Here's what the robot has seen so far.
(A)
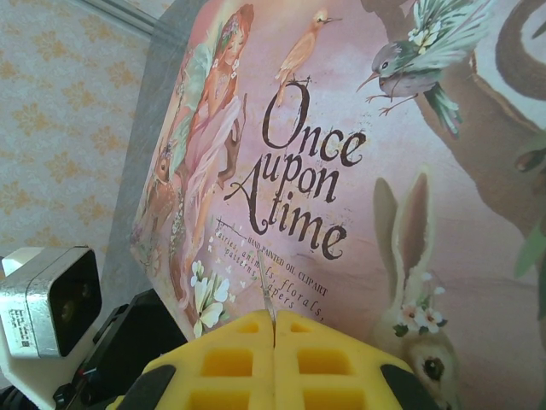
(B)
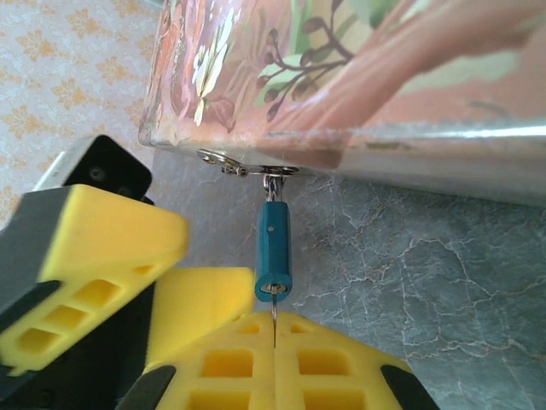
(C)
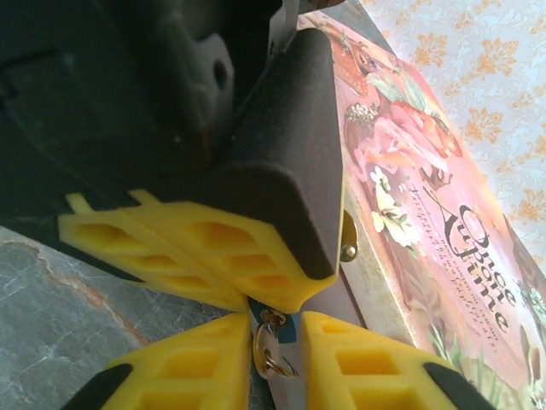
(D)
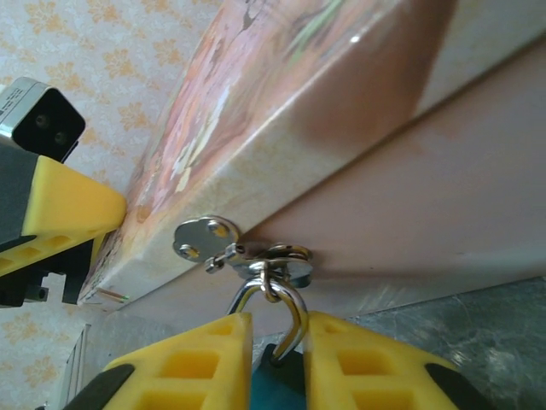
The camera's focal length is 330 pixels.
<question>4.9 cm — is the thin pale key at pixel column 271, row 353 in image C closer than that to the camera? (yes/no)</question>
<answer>no</answer>
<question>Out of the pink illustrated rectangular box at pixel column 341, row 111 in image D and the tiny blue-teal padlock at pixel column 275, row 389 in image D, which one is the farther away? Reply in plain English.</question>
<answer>That's the tiny blue-teal padlock.</answer>
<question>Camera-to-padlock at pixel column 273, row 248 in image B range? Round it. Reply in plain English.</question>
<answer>It's 10 cm away.</answer>
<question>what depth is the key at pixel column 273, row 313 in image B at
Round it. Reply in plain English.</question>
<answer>Looks like 9 cm.</answer>
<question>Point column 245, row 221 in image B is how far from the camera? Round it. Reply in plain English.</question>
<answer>26 cm or so.</answer>
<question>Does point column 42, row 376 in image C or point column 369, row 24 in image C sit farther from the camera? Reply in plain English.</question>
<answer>Point column 369, row 24 in image C is further.</answer>
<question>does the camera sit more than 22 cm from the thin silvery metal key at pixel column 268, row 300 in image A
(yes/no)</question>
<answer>no</answer>
